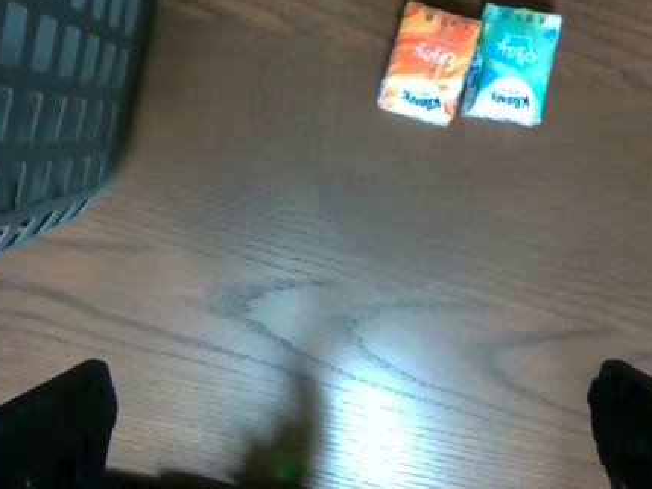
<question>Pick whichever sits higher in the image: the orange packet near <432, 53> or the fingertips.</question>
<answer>The orange packet near <432, 53>.</answer>
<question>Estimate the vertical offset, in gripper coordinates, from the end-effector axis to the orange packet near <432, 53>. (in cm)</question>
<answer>Up 2.5 cm.</answer>
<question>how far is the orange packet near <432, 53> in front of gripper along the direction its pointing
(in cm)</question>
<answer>~27.5 cm.</answer>
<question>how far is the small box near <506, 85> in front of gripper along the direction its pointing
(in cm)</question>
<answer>~26.1 cm.</answer>
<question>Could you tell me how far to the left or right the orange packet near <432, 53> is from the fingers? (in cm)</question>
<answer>Right 5.7 cm.</answer>
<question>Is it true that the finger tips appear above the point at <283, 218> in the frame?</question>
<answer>No.</answer>
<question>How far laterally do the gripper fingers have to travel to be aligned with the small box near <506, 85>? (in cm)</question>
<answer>Right 10.5 cm.</answer>
